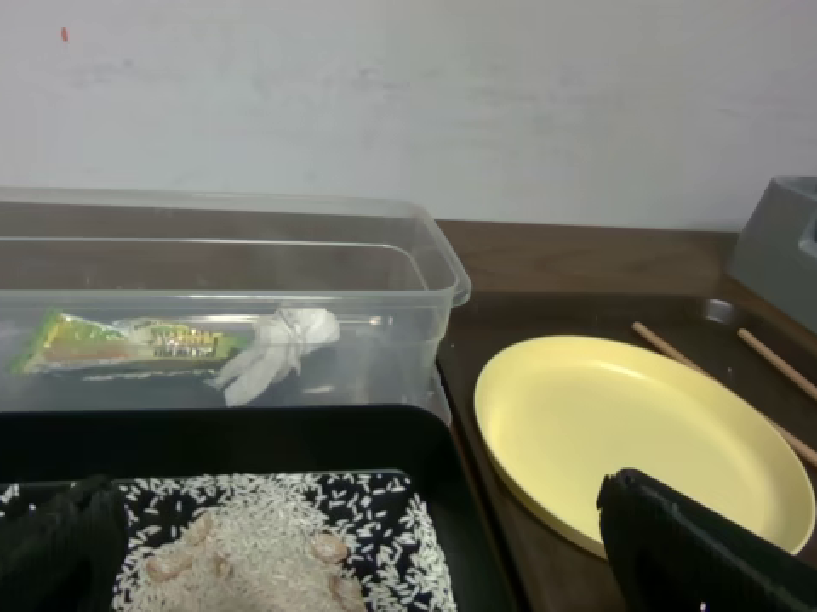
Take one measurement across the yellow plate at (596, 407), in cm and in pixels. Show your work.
True size ≈ 17.4 cm
Edges: (490, 447), (786, 442)
Size in the image = √((786 − 490)² + (447 − 442)²) = 296 px
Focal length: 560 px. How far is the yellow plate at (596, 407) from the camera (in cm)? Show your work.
Depth = focal length × true size ÷ size in the image = 560 × 17.4 ÷ 296 = 32.9 cm
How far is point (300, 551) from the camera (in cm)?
25.4
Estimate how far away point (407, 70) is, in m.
0.535
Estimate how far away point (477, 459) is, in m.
0.308
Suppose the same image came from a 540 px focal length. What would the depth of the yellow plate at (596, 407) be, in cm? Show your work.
Depth = focal length × true size ÷ size in the image = 540 × 17.4 ÷ 296 = 31.7 cm
